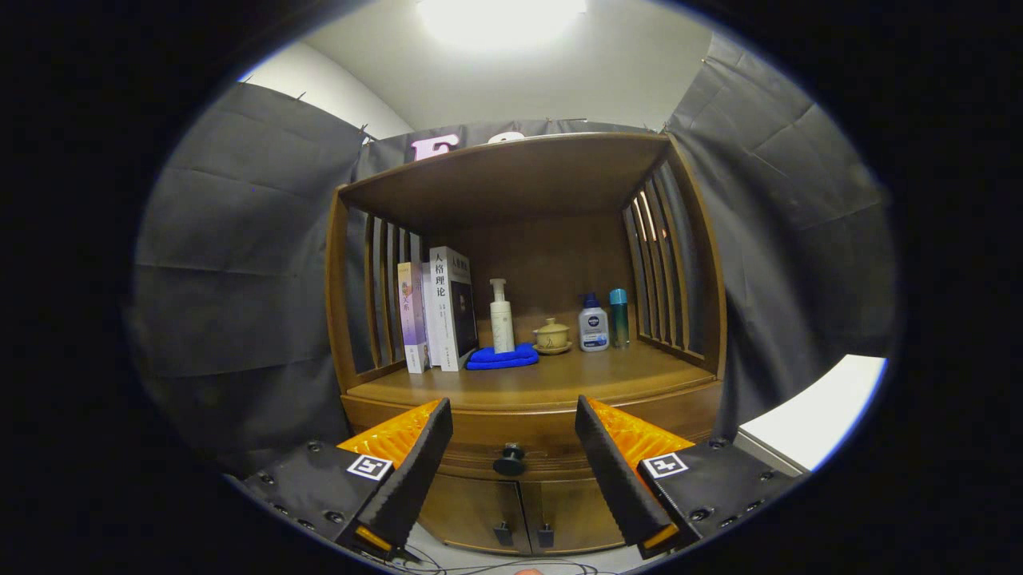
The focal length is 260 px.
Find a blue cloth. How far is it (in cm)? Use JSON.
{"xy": [484, 360], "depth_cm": 47.7}
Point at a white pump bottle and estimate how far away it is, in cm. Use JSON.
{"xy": [499, 306], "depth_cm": 54.6}
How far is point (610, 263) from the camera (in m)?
0.615
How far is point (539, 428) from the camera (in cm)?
27.3
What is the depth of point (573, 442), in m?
0.266
